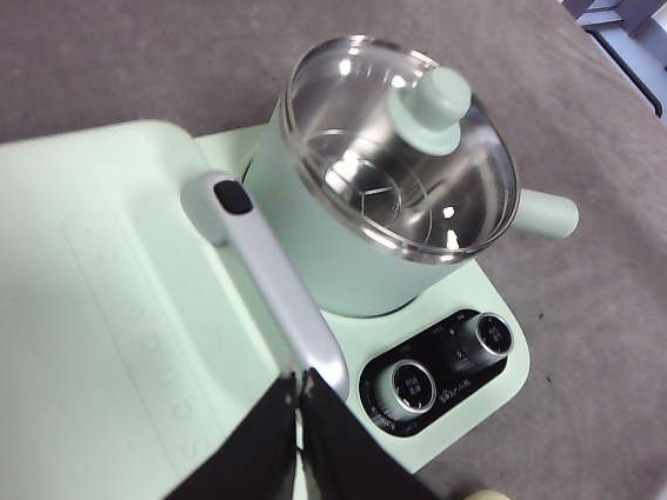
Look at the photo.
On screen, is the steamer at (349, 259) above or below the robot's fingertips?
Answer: Above
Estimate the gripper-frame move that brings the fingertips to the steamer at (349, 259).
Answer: 2.7 centimetres right, 3.3 centimetres down and 17.1 centimetres forward
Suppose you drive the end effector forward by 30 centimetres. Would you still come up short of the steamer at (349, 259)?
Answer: No
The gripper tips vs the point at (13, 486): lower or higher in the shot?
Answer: Higher
